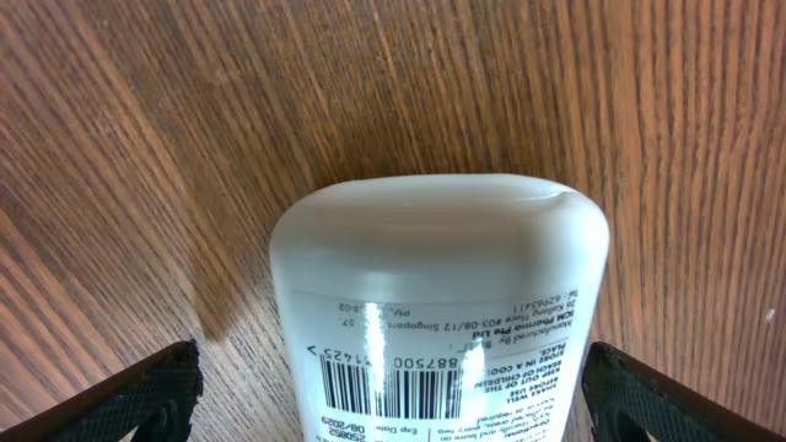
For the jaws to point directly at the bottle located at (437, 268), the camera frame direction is up.
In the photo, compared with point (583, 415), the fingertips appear higher.
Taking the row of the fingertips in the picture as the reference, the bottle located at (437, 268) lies above it.
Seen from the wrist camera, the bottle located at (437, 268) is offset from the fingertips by 0.9 cm right.
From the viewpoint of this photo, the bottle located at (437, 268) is 7.7 cm away.
